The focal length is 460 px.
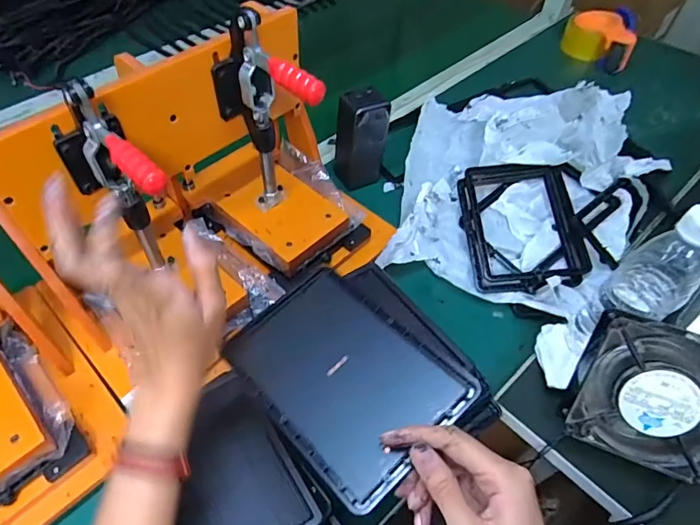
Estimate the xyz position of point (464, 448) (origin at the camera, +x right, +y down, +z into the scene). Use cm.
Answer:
(6.9, 11.3, 28.1)

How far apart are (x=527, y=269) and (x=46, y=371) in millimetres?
557

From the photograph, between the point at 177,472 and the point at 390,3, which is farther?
the point at 390,3

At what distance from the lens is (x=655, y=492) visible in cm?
41.3

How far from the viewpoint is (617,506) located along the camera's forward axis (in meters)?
0.417

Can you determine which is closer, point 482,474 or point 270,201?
point 482,474

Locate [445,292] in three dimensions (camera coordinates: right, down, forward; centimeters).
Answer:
(11.6, 3.8, 57.3)

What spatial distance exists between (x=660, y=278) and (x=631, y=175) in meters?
0.206

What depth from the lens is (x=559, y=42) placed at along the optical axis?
0.939 m

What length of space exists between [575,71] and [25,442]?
3.458 feet

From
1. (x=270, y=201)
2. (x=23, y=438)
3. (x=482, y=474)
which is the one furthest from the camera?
(x=270, y=201)

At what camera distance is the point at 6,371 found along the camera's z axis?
41.9 centimetres

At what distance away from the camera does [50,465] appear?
38.6cm

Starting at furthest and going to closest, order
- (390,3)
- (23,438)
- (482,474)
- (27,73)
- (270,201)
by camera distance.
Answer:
(390,3), (27,73), (270,201), (23,438), (482,474)

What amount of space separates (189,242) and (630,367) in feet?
1.254

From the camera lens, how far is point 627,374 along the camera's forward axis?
1.367 feet

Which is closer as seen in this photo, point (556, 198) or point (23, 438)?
point (23, 438)

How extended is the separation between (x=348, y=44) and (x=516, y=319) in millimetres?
873

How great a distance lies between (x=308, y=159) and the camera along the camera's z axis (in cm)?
60.5

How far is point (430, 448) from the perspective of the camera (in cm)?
28.4

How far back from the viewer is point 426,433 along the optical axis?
11.28 inches

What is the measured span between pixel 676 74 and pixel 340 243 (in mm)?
767

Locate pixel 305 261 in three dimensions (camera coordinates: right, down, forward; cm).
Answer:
(-5.3, 0.0, 53.9)
